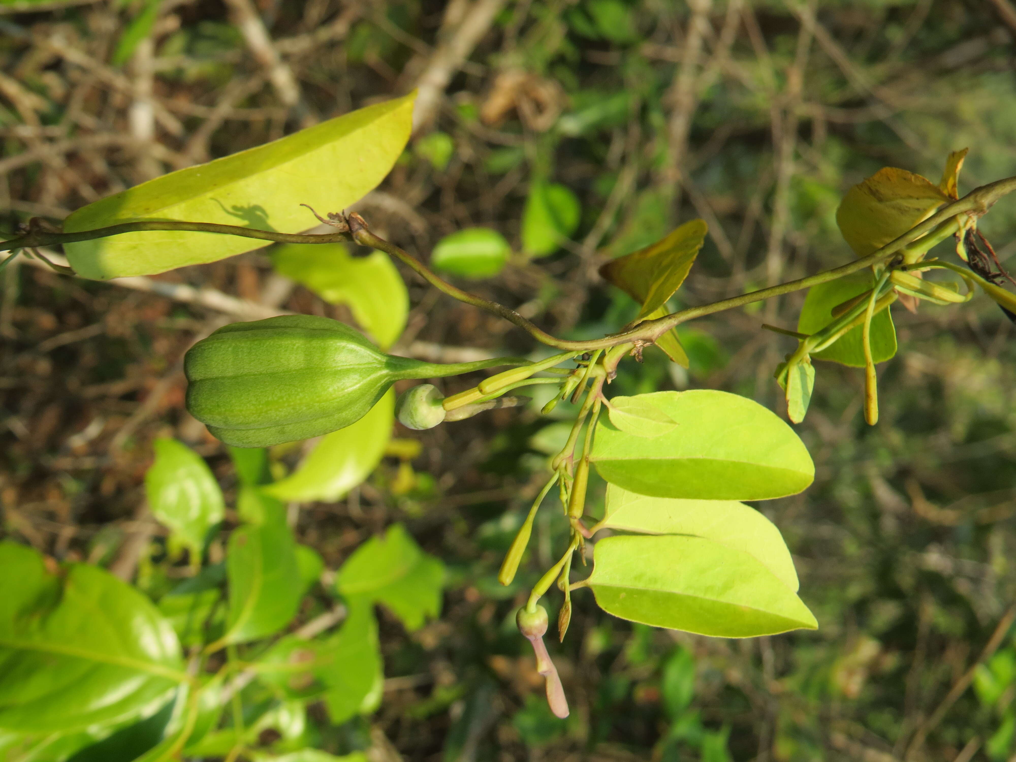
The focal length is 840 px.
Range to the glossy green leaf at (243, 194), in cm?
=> I'd estimate 13.4 cm.
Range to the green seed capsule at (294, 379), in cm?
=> The green seed capsule at (294, 379) sits about 12.7 cm away.
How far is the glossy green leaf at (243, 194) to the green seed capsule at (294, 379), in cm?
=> Looks like 3.2 cm.
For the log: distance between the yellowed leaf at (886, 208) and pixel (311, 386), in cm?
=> ~9.4 cm
